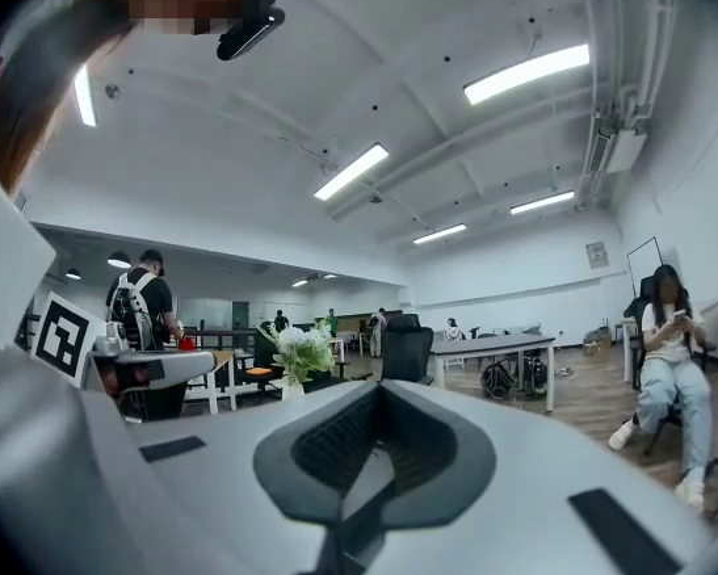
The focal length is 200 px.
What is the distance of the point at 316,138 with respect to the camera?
2.422m

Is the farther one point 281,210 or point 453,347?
point 281,210

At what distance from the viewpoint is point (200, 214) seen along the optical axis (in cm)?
256.3

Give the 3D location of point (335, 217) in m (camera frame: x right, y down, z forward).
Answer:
(-0.541, -1.559, 4.279)

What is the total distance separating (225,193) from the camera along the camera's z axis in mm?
2848

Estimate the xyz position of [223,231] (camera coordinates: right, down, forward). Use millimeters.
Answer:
(-2144, -861, 2793)

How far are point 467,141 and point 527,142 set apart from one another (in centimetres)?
101.3

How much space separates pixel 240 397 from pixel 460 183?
501.5 cm

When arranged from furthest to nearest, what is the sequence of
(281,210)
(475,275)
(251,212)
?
(475,275) → (281,210) → (251,212)

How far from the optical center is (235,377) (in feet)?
8.447

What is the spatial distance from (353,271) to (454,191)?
8.968 ft

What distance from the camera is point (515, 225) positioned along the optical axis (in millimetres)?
3738

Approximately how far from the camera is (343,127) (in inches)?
89.29

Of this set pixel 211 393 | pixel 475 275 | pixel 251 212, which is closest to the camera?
pixel 211 393

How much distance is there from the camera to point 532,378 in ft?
5.384

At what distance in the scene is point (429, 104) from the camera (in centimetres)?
179.9

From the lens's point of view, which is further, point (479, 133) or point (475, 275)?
point (475, 275)

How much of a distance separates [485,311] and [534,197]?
9.229 feet

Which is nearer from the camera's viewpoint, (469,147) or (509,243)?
(469,147)

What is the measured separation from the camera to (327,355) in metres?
0.467

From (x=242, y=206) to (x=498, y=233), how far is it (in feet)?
17.861

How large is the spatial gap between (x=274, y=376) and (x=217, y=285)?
4195 millimetres

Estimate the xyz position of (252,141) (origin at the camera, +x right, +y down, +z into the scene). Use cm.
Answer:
(-160.9, -212.4, 236.6)
